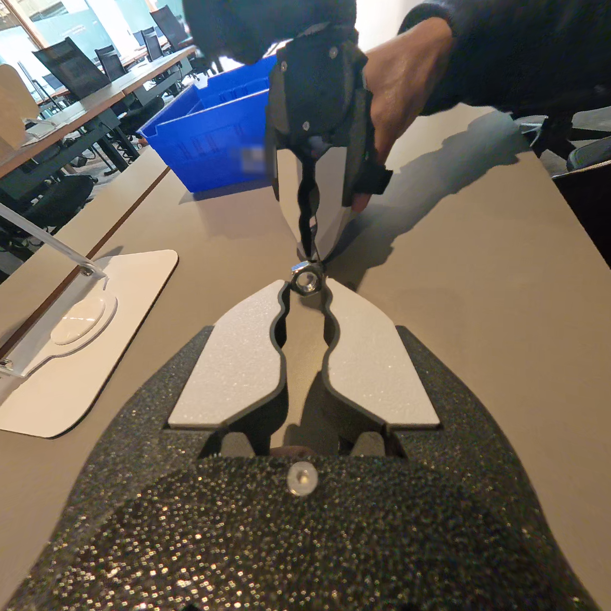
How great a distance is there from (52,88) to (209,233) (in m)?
5.894

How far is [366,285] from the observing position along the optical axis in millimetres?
224

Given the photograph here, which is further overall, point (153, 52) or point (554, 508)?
point (153, 52)

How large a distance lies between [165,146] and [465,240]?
404mm

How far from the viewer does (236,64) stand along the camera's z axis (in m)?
3.647

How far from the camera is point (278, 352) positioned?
0.082 meters

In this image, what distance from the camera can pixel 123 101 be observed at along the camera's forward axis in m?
1.947

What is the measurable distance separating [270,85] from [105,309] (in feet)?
0.918

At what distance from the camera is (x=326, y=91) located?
0.173 meters

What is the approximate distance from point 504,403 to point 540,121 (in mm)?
1522

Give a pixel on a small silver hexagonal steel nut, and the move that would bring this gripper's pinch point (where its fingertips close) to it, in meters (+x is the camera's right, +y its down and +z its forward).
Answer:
(306, 281), offset (0.001, -0.001, -0.010)

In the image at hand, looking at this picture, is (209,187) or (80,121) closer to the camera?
(209,187)

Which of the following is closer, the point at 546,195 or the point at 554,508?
the point at 554,508

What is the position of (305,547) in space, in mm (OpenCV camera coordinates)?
(0, 38, 41)

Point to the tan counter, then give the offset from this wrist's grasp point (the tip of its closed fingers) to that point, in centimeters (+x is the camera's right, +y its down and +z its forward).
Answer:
[463,297], offset (12.0, 0.6, 5.1)

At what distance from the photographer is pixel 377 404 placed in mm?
67

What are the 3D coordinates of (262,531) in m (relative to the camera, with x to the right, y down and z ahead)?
(-0.007, 0.037, 0.043)

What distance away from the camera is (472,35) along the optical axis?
0.193 metres

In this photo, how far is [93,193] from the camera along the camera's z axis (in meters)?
3.023
